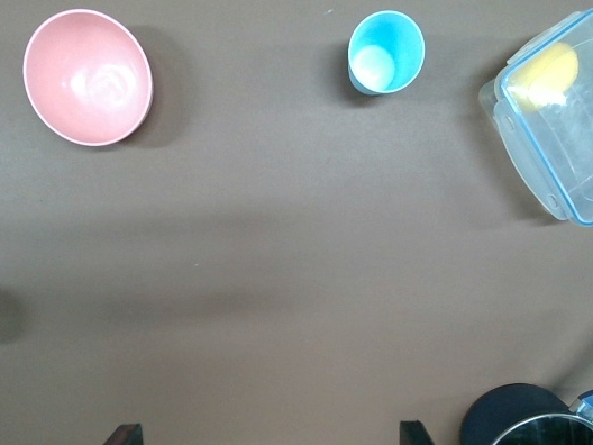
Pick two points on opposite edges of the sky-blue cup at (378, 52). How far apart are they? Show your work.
Physical size ≈ 8.6 cm
Opposite edges: (348, 52), (423, 52)
Apparent size = 423 − 348 = 75 px
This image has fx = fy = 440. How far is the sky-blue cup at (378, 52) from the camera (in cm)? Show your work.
Depth = focal length × physical size / apparent size = 440 × 8.6 / 75 = 50.5 cm
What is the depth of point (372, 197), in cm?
54.5
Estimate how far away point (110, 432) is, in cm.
61.4
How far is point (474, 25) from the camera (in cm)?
50.3
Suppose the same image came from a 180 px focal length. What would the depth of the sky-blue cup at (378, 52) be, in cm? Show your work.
Depth = focal length × physical size / apparent size = 180 × 8.6 / 75 = 20.6 cm
